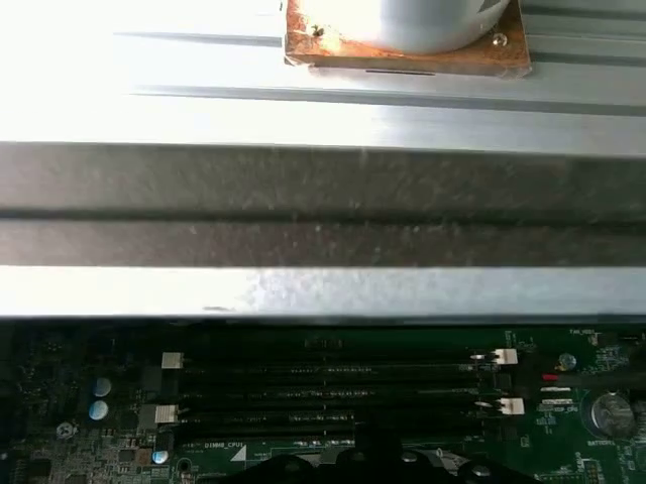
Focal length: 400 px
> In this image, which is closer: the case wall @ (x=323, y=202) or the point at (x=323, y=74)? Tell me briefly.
The case wall @ (x=323, y=202) is closer.
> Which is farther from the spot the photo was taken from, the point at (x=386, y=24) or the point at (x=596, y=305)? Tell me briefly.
My answer is the point at (x=386, y=24).
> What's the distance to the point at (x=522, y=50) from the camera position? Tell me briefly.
The point at (x=522, y=50) sits about 25.5 cm away.
